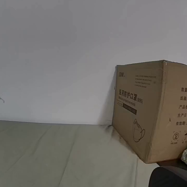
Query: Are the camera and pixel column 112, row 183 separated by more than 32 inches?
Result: No
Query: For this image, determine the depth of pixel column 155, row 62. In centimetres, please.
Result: Approximately 67.4 centimetres
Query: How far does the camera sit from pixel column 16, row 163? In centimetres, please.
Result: Approximately 53.4 centimetres
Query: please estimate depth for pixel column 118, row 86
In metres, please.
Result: Approximately 1.159 metres
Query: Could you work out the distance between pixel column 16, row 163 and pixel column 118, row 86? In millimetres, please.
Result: Approximately 891 millimetres
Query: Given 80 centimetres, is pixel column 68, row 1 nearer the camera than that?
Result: No
